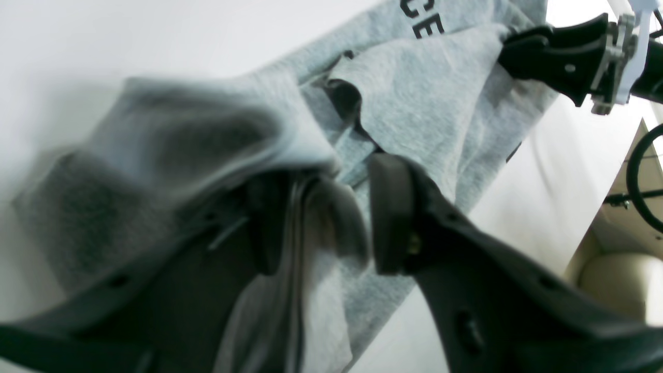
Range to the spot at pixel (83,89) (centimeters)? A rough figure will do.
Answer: 14
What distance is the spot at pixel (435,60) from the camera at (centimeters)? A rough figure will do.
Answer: 23
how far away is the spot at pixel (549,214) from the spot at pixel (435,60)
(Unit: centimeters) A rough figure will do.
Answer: 21
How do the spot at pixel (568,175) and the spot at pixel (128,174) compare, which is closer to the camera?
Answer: spot at pixel (128,174)
